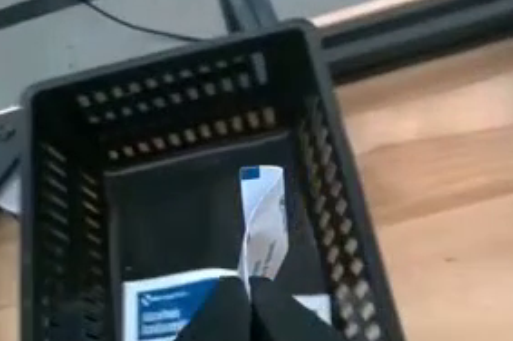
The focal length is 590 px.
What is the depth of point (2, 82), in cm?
144.7
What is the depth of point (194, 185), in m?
0.246
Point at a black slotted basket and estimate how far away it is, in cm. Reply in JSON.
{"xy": [151, 126], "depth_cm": 23.9}
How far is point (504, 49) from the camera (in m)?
0.245
